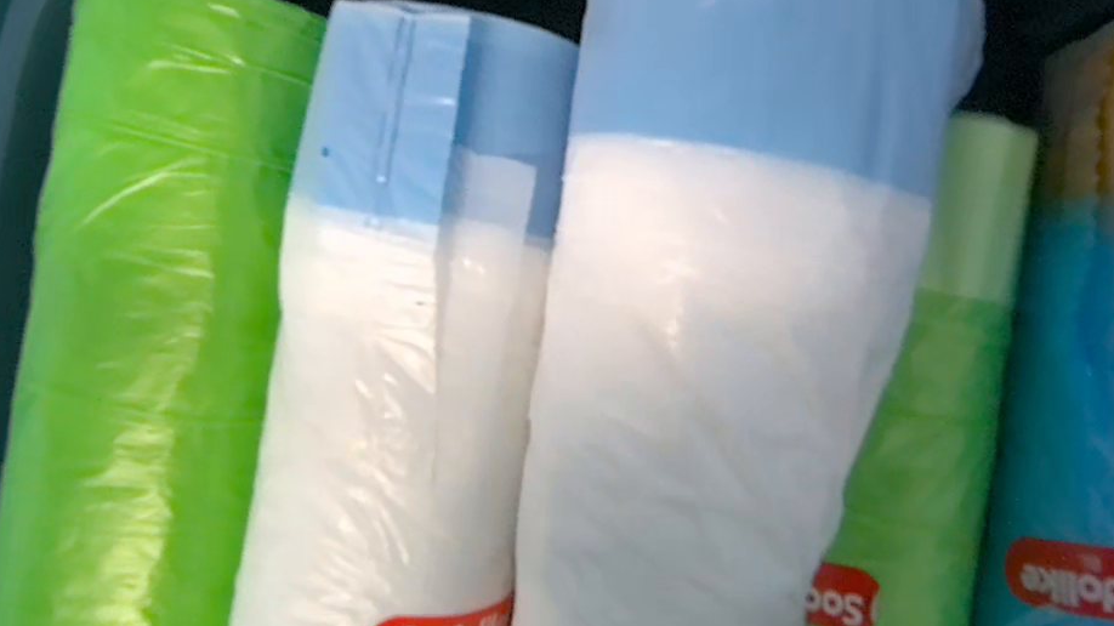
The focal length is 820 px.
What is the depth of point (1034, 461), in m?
0.12
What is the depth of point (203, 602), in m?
0.12
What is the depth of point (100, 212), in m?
0.12
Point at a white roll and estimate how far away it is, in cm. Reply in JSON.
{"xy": [428, 164], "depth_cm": 11.3}
